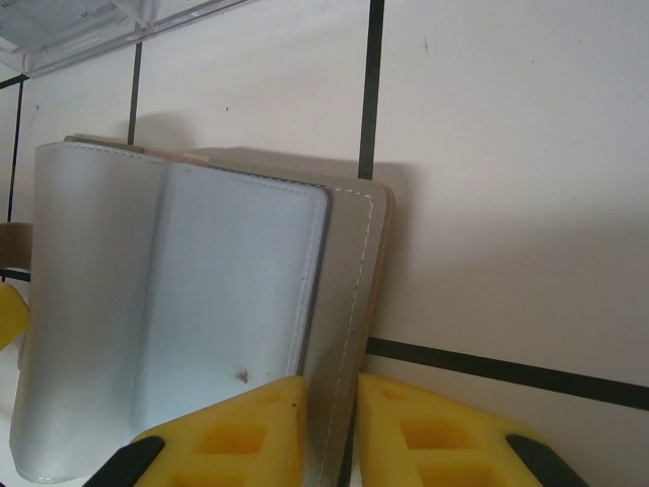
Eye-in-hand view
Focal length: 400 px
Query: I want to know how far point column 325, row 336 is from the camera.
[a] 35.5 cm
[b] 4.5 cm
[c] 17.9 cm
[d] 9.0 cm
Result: d
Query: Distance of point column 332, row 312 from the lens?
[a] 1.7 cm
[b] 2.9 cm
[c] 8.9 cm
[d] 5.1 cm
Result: c
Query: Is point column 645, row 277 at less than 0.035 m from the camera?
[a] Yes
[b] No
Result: b
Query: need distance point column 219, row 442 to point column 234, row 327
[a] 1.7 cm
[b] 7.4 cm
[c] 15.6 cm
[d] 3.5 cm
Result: d
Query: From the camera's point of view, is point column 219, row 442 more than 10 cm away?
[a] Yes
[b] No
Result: b
